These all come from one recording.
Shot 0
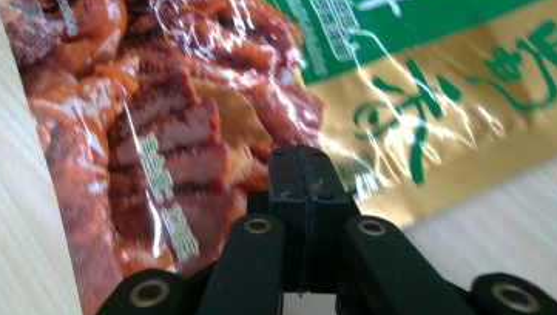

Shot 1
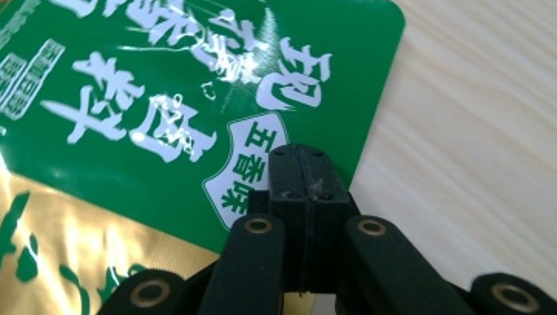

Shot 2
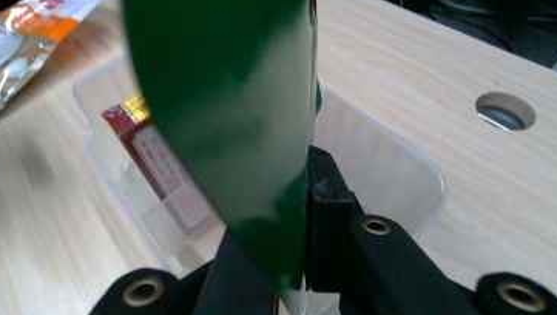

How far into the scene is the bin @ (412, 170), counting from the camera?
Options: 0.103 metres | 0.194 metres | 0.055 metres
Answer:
0.194 metres
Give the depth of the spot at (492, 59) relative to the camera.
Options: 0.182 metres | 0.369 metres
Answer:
0.369 metres
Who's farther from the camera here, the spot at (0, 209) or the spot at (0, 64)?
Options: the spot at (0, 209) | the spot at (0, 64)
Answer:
the spot at (0, 64)
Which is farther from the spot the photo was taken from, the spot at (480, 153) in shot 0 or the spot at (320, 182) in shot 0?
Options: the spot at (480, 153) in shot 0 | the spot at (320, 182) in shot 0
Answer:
the spot at (480, 153) in shot 0
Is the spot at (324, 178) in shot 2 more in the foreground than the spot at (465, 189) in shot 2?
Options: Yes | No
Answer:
Yes
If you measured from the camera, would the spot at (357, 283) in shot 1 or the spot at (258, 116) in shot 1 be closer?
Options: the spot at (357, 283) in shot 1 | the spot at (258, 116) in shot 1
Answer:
the spot at (357, 283) in shot 1
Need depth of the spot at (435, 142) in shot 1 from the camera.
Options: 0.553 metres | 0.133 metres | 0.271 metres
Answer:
0.133 metres
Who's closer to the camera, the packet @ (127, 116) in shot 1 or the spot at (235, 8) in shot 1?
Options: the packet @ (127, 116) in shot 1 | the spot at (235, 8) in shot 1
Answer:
the packet @ (127, 116) in shot 1
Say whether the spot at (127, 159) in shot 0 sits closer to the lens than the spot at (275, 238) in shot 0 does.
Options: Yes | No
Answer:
No
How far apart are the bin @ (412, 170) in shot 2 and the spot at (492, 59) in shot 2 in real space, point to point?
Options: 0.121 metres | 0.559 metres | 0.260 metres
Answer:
0.260 metres
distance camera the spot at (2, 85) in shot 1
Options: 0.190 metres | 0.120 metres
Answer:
0.120 metres
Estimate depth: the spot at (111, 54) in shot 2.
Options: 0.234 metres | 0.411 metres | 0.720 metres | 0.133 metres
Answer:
0.411 metres
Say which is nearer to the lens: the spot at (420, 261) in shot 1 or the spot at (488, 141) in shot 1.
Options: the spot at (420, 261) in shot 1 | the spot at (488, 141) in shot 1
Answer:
the spot at (420, 261) in shot 1
